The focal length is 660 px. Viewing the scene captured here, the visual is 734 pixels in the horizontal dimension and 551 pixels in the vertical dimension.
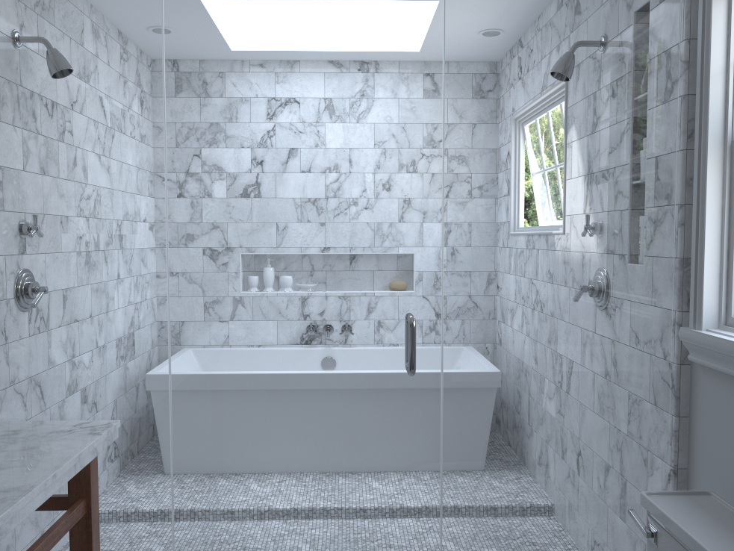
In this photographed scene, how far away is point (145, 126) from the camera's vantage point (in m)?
6.56

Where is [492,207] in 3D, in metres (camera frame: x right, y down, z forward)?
(1.25, -0.67, 6.60)

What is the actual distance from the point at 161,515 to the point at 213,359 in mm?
1598

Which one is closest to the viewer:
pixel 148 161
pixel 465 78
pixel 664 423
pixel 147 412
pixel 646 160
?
pixel 664 423

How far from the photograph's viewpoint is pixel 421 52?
6.90 metres

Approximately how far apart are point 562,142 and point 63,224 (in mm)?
4343

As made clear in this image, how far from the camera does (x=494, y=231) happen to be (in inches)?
257

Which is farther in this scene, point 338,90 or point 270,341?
point 338,90

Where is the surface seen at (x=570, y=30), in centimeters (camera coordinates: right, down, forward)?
(188, -226, 611)

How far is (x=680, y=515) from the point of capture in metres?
1.61

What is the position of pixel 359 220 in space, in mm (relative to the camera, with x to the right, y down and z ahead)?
(-72, -527, 6365)

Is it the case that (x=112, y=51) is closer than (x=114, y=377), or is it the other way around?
(x=114, y=377)

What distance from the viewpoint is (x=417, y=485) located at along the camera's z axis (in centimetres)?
477

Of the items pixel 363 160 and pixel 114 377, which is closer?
pixel 114 377

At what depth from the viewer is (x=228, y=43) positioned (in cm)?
671

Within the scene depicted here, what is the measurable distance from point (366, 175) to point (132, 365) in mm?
2806

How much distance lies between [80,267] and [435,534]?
334 cm

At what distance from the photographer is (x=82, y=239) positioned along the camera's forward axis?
17.5 feet

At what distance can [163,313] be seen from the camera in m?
6.04

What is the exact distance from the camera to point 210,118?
6706mm

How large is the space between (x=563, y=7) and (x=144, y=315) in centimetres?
479

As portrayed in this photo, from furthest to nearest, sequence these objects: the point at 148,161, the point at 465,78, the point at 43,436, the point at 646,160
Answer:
the point at 465,78 > the point at 148,161 > the point at 646,160 > the point at 43,436

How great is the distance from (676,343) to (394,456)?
3.26 meters
